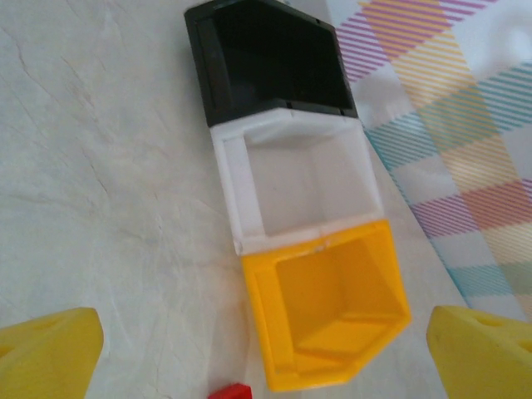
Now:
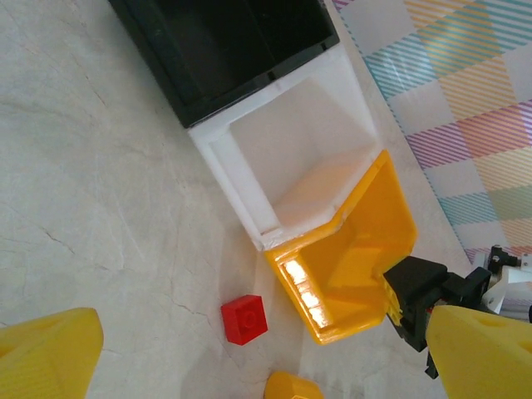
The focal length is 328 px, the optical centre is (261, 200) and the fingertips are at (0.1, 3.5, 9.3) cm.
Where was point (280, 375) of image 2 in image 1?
out of view
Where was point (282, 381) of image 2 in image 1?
out of view
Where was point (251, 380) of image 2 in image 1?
out of view
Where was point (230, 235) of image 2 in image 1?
[223, 316]
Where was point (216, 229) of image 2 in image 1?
[208, 312]
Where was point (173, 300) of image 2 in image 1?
[157, 390]
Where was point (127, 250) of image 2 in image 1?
[114, 337]
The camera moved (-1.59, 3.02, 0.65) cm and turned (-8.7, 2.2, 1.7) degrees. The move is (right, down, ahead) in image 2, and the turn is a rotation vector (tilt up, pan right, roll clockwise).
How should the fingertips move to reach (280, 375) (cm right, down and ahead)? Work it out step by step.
Same point in image 1: out of view, so can't triangulate
Depth ≈ 30.0 cm
Right of the camera ≈ 1.8 cm
Down from the camera ≈ 16.2 cm
From the fingertips = (right, down, depth) - fingertips = (1.8, 16.2, 30.0) - (0.1, 3.5, 9.3) = (1.7, 12.7, 20.7) cm
If I closed now, would that point be between the fingertips? no
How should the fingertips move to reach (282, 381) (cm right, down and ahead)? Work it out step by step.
Same point in image 1: out of view, so can't triangulate
Depth ≈ 29.5 cm
Right of the camera = (x - centre x) · depth / focal length = (282 - 261) · 29.5 / 328 = 1.9 cm
Down from the camera = (y - centre y) · depth / focal length = (381 - 200) · 29.5 / 328 = 16.3 cm
From the fingertips = (right, down, depth) - fingertips = (1.9, 16.3, 29.5) - (0.1, 3.5, 9.3) = (1.8, 12.8, 20.2) cm
If I closed now, would that point be between the fingertips? no
